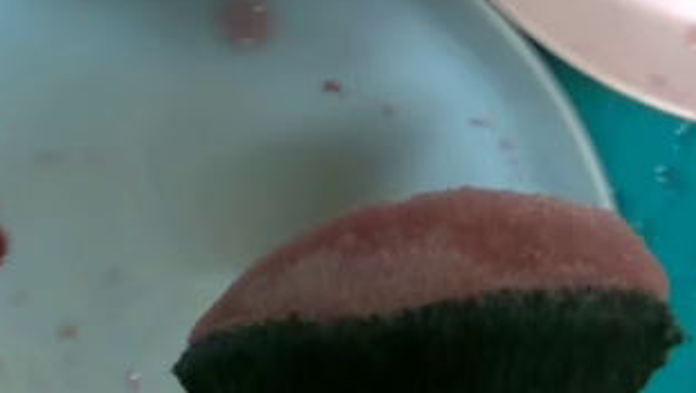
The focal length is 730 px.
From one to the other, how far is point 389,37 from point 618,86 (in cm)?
4.0

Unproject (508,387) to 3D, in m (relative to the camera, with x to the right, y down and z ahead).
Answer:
(0.014, 0.017, 0.064)

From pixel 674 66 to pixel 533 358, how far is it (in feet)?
0.26

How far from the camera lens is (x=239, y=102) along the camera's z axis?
0.442ft

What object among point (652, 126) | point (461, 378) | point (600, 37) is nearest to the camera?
point (461, 378)

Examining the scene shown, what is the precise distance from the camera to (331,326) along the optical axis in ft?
0.22

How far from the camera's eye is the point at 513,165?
137 mm

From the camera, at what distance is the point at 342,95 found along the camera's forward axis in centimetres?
13.4

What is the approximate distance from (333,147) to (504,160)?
0.106ft

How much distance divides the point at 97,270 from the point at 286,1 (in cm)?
6.4

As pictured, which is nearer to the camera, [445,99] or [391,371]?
[391,371]

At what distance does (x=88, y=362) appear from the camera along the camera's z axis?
0.510 feet

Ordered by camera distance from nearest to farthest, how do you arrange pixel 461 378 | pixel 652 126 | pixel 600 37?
pixel 461 378 → pixel 600 37 → pixel 652 126

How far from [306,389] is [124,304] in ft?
0.30

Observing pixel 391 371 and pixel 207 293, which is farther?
pixel 207 293

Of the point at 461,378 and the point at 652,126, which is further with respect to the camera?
the point at 652,126

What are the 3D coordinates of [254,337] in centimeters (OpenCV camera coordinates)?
(-0.9, 1.4, 7.1)

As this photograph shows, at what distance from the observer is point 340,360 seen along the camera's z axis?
0.218 feet

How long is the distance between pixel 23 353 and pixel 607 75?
126mm

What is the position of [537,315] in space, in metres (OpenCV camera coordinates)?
(0.017, 0.011, 0.064)

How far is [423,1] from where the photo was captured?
0.401 feet

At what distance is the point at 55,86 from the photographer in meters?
0.13

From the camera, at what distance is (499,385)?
0.209ft
